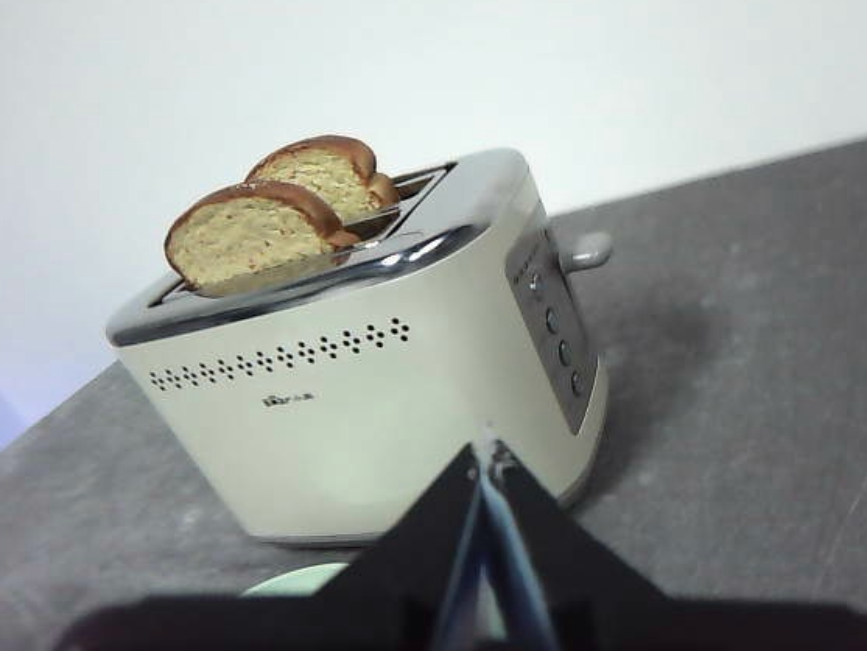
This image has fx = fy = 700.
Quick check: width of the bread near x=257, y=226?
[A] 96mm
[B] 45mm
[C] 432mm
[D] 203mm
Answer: [B] 45mm
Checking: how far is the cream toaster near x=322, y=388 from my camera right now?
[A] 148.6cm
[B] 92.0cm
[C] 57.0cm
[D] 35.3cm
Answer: [D] 35.3cm
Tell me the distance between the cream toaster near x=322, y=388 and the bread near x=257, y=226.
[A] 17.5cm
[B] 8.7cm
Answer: [B] 8.7cm
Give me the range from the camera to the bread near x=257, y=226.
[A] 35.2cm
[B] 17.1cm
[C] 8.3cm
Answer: [A] 35.2cm
